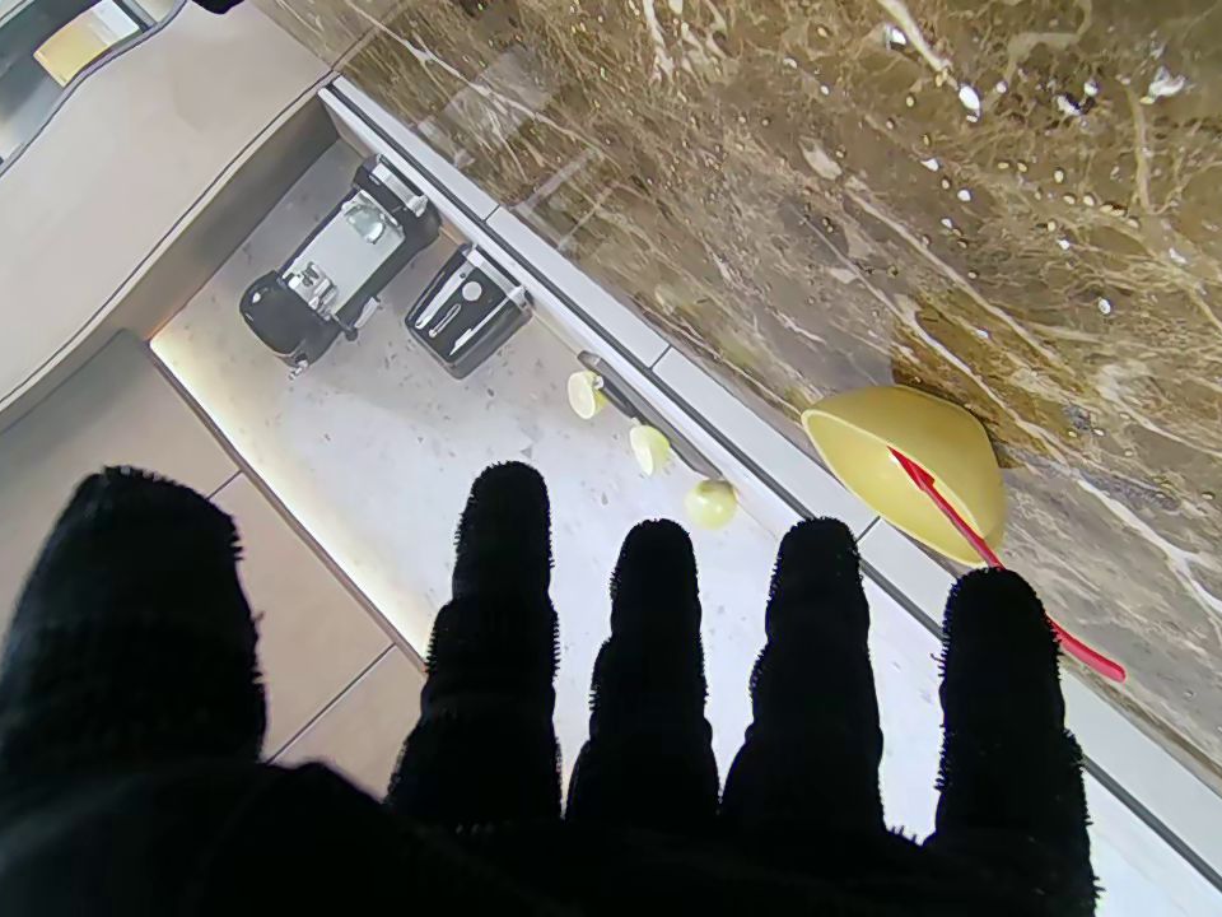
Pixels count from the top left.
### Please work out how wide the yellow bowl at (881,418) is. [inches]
3.4 inches.

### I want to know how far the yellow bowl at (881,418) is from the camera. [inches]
11.0 inches.

